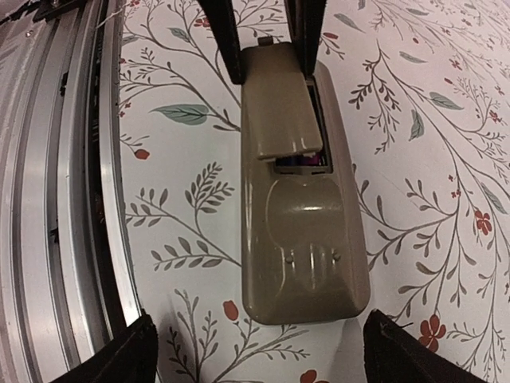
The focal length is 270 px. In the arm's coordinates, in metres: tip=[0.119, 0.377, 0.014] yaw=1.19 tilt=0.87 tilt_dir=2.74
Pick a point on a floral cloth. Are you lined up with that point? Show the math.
Floral cloth: pixel (418, 67)
Going straight down, the gripper lands at: (259, 327)
Error right in the image ≈ 0.125 m
Error up in the image ≈ 0.161 m
Image right, in the arm's axes = (cos(yaw), sin(yaw)) = (cos(1.19), sin(1.19)) = (0.372, 0.928)
Image up, in the arm's axes = (-sin(yaw), cos(yaw)) = (-0.928, 0.372)
Move = error right · image right + error up · image up = 0.125 · (0.372, 0.928) + 0.161 · (-0.928, 0.372) = (-0.103, 0.176) m
Target = tip + move = (0.119, 0.377) + (-0.103, 0.176) = (0.016, 0.553) m
Length of the move = √((-0.103)² + 0.176²) = 0.204 m
Lined up (within 0.02 m)? 0.204 ≥ 0.02, so no
